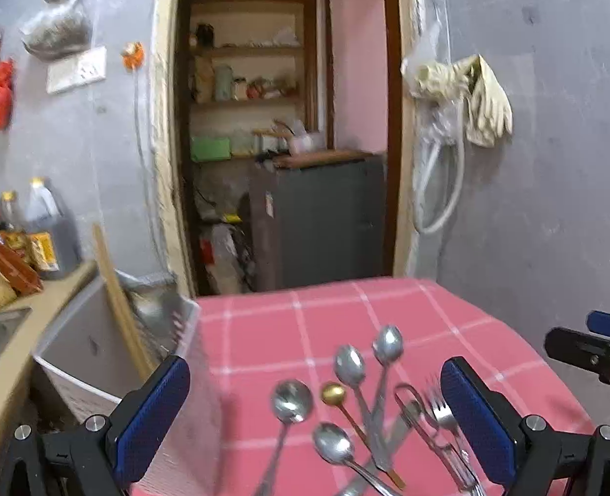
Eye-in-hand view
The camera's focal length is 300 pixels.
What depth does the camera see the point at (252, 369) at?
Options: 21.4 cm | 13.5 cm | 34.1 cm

34.1 cm

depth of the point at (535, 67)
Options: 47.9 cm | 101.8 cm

47.9 cm

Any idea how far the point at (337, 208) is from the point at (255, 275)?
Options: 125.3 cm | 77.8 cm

77.8 cm

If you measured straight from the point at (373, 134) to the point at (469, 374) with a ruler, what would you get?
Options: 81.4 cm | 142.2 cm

142.2 cm

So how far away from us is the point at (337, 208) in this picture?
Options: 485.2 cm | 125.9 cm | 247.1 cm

125.9 cm

